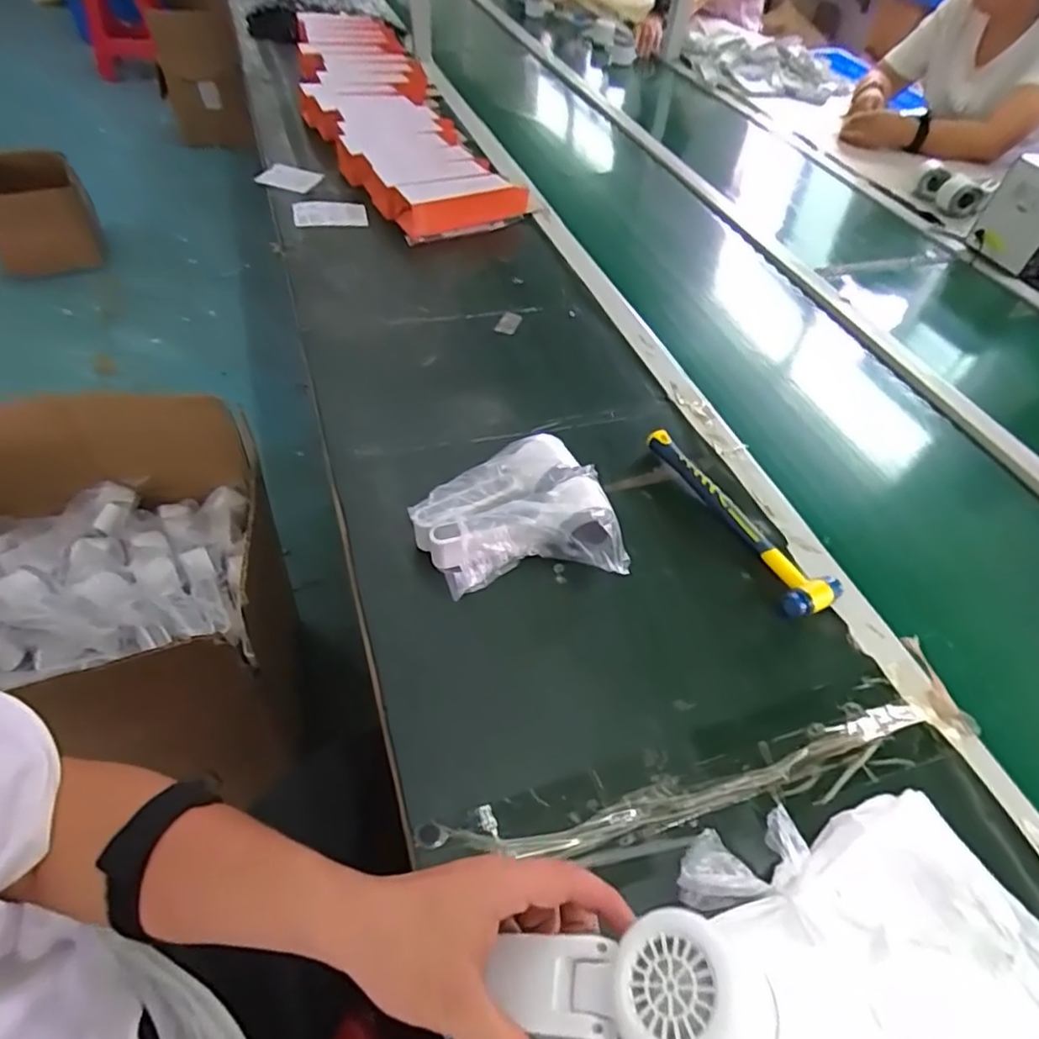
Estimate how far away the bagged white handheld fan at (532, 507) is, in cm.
59.1
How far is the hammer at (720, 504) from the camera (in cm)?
62.6
